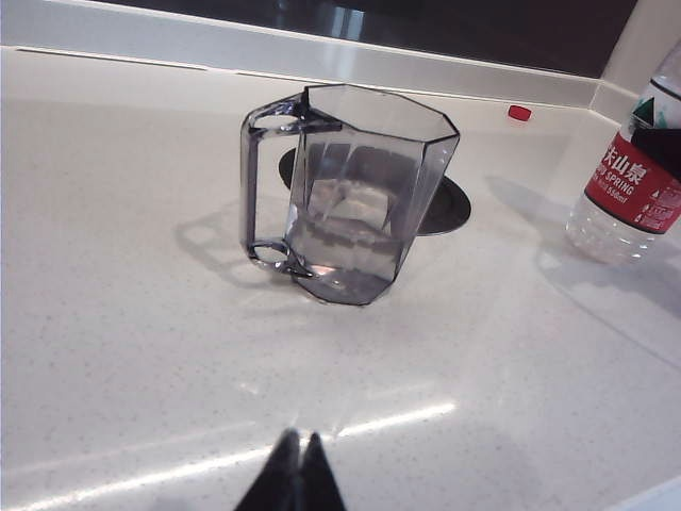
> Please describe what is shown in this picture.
A transparent, grey-tinted mug stands on a pale speckled countertop in front of a dark round disc, with a red-labelled bottle at the right, a small red object towards the back, and the dark tips of a gripper at the bottom edge.
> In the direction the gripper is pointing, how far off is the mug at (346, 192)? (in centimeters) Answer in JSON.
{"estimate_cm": 15.7}
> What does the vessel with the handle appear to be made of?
It appears to be made of transparent, grey-tinted plastic or glass.
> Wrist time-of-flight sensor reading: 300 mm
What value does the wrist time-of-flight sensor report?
It reports 300 mm.
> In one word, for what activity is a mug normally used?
Drinking
